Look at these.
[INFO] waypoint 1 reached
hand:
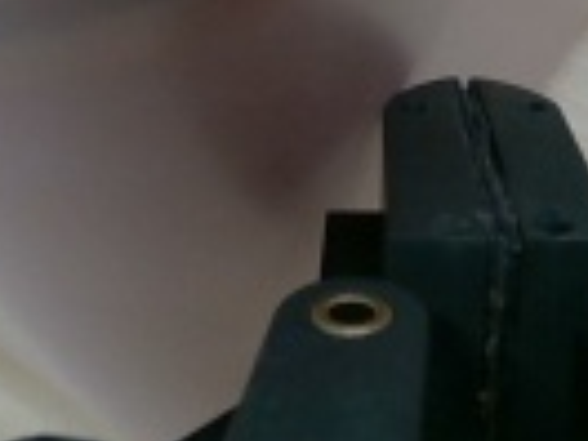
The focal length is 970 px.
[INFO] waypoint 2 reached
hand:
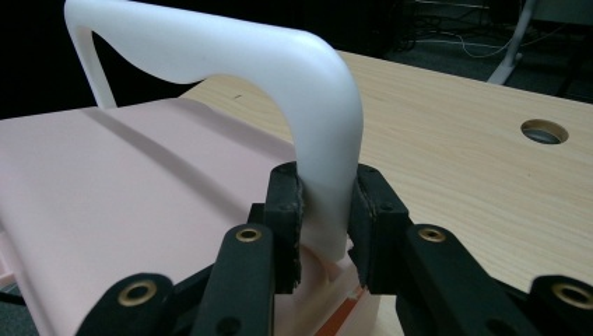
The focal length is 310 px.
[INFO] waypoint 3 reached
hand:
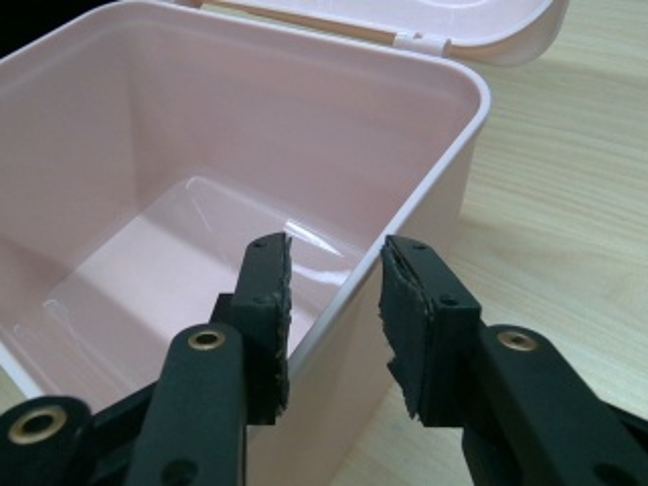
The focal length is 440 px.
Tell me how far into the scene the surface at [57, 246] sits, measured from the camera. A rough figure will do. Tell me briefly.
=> It's 26 cm away.
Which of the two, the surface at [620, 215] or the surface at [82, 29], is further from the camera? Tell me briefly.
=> The farther one is the surface at [620, 215].
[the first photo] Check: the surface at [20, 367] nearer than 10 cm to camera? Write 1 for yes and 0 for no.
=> 0
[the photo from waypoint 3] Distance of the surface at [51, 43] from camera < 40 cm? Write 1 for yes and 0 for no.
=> 1
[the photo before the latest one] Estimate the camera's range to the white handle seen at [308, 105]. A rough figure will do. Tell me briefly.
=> About 7 cm.
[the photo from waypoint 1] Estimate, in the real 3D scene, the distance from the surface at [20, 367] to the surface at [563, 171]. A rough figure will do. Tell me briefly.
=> Approximately 11 cm.
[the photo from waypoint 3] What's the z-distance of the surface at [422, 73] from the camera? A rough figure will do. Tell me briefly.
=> Roughly 17 cm from the viewpoint.
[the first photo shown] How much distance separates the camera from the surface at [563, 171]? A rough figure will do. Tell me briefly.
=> I'd say 9 cm.
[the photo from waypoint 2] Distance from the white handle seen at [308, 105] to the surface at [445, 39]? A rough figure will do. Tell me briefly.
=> About 211 cm, straight-line.
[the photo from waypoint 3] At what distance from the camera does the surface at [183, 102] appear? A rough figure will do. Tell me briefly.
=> It's 27 cm away.
